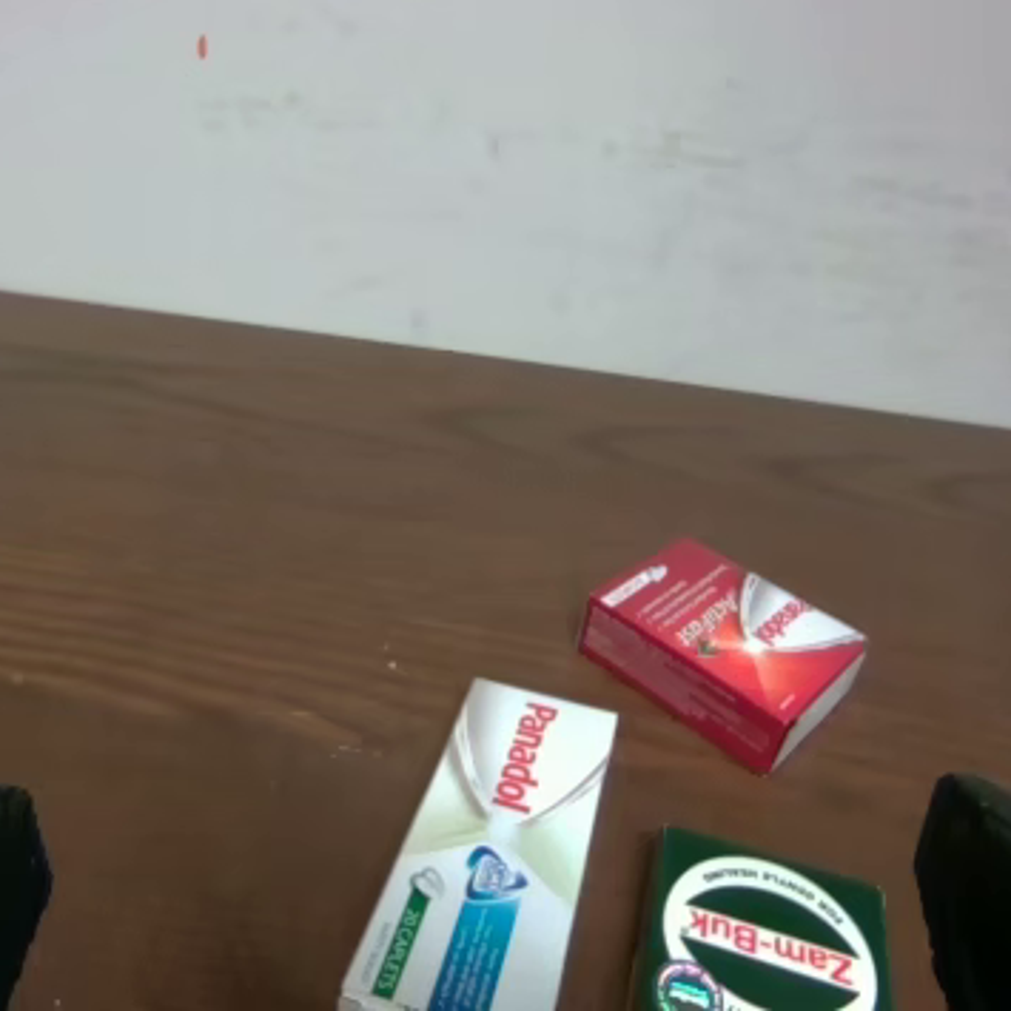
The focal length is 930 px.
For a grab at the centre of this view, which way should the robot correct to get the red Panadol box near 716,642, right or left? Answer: Right
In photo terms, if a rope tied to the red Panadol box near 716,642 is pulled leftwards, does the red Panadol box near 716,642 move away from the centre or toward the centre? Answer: Toward the centre
